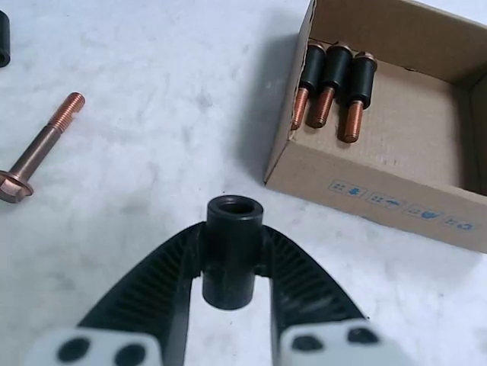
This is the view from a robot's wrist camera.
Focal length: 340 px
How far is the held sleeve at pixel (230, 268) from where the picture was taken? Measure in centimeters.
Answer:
11.9
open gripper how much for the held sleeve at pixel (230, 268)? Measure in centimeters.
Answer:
2.1
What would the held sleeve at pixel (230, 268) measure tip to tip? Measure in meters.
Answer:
0.042
